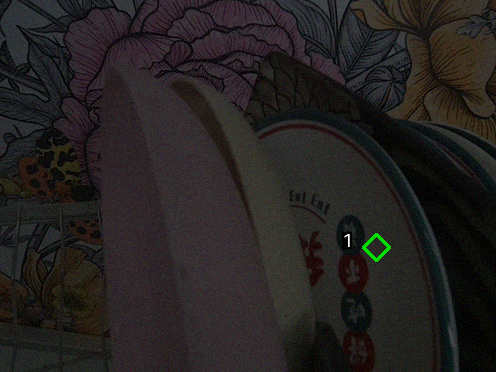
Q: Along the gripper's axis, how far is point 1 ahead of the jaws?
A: It's 0.060 meters.
